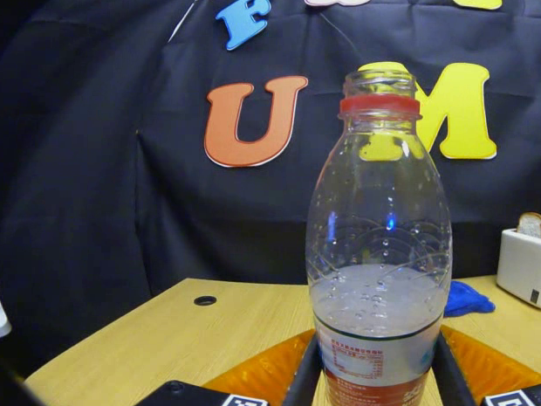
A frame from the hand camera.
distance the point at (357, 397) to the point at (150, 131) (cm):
92
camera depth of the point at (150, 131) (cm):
83
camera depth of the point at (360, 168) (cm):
9
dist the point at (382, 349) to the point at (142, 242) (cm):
84
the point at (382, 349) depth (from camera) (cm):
9
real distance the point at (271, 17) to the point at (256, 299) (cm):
92
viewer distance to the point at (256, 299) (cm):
57
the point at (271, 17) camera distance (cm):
74
